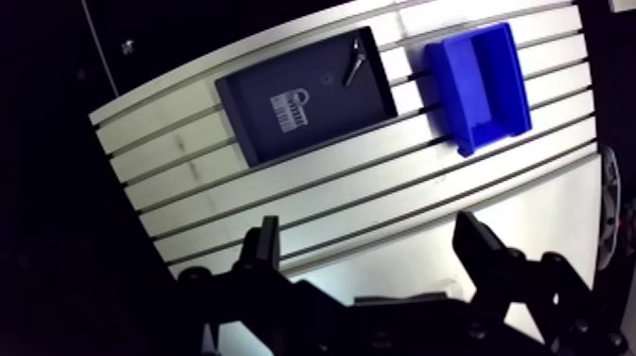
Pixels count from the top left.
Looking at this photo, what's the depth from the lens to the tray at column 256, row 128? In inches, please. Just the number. 19.1
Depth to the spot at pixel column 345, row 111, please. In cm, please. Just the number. 47.9
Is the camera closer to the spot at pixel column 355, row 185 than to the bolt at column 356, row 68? no
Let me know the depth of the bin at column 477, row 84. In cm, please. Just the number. 47.1
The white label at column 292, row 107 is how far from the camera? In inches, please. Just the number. 18.7
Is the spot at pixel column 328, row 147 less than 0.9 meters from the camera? yes
